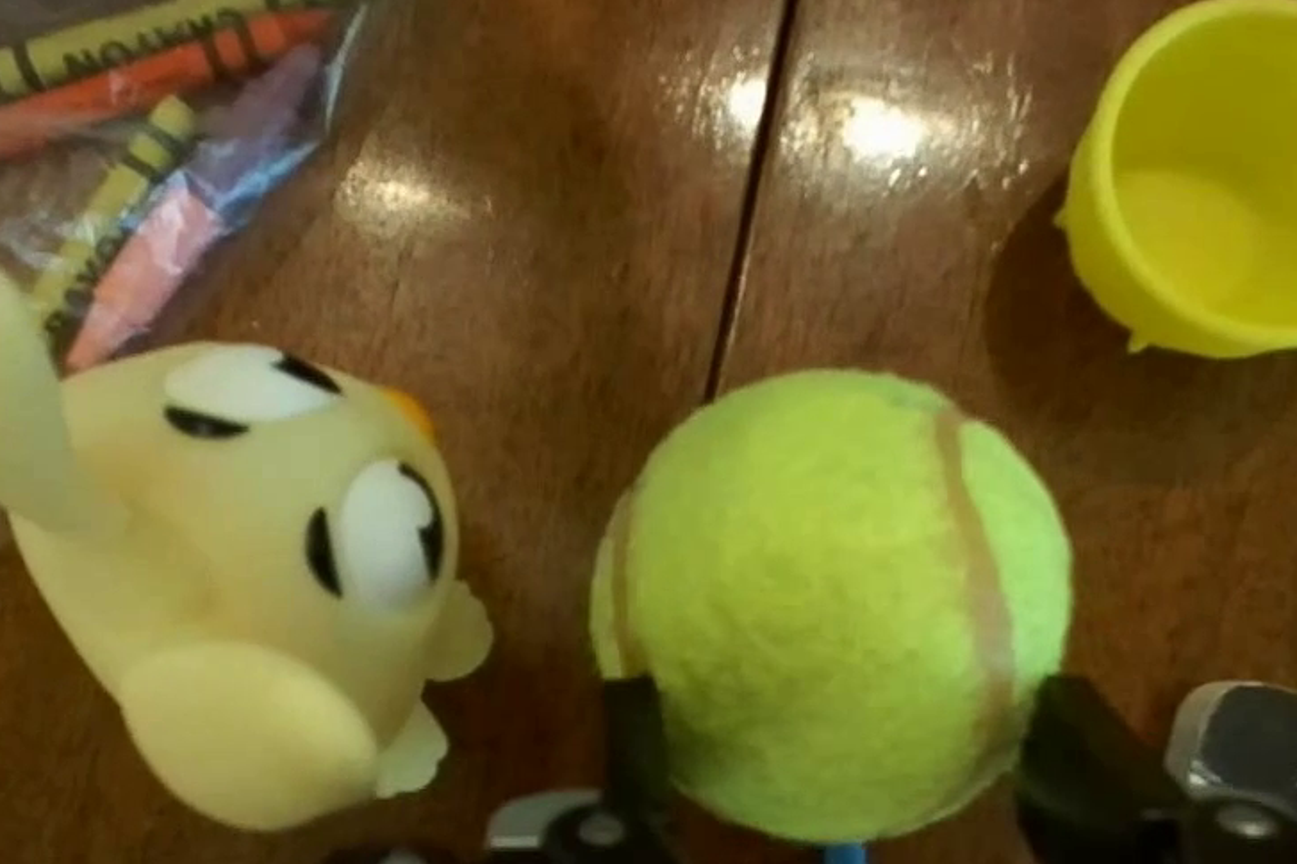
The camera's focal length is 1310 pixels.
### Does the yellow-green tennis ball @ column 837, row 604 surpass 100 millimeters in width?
No.

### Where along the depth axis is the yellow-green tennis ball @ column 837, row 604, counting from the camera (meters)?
Around 0.146 meters.

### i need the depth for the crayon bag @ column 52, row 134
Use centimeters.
Around 23.1 centimeters.

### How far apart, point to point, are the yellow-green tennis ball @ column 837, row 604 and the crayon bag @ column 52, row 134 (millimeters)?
Around 171 millimeters.

